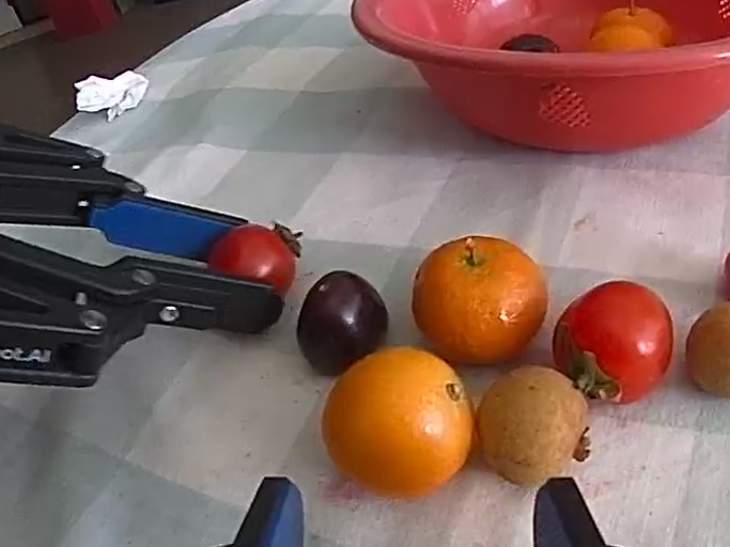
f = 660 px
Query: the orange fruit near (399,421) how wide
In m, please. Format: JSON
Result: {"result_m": 0.036}
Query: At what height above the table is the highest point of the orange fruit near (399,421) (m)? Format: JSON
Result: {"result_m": 0.031}
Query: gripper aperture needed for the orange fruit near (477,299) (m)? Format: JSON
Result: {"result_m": 0.037}
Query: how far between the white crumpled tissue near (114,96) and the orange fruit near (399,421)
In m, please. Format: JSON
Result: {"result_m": 0.332}
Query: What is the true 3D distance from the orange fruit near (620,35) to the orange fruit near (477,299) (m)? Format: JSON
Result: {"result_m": 0.140}
